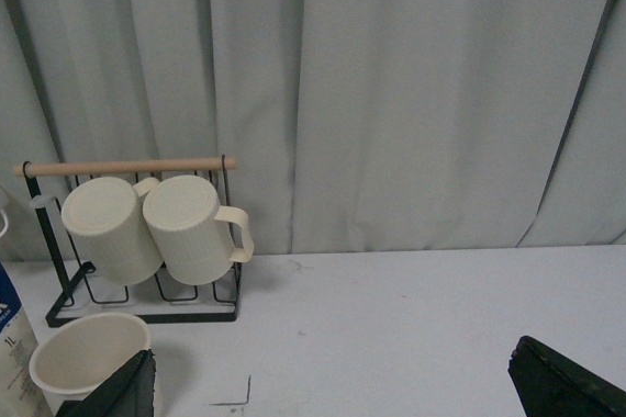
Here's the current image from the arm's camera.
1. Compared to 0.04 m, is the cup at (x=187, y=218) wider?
yes
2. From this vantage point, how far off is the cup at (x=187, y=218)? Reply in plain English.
The depth is 0.415 m.
